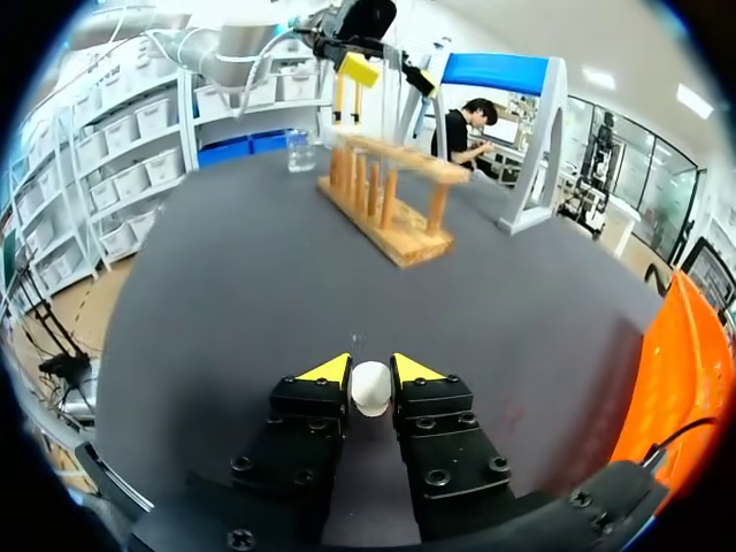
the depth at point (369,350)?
It's 150mm away.

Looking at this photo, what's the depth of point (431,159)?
The camera is 218mm from point (431,159).

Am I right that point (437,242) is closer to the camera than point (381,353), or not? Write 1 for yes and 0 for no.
0

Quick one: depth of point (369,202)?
The depth is 254mm.

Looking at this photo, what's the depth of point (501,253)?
Somewhere near 248mm.

